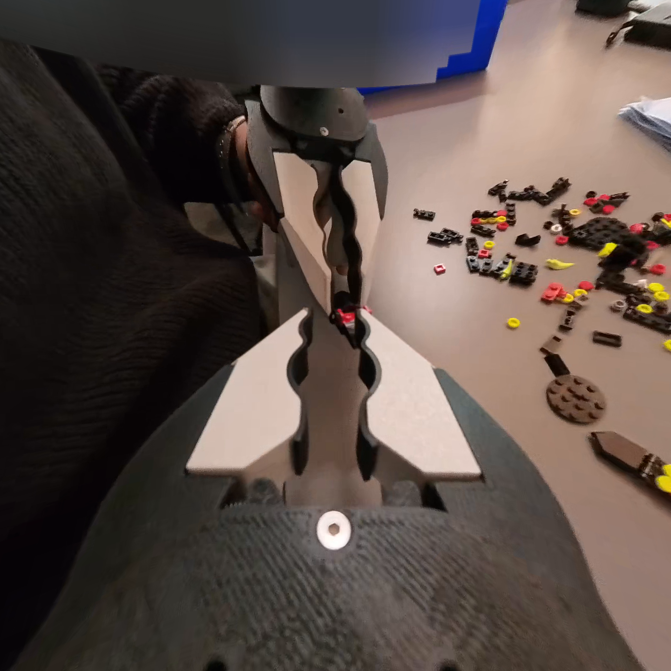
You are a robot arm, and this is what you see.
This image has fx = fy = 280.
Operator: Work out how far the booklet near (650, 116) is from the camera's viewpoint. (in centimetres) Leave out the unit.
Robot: 29.3
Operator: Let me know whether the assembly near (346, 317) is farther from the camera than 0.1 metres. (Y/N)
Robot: Y.
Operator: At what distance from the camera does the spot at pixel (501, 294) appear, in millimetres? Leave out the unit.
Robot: 236
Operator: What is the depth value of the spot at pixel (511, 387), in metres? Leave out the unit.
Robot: 0.198
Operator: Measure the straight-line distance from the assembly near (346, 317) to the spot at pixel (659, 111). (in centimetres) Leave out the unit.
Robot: 42.5
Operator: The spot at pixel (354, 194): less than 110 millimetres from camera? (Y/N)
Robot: N.
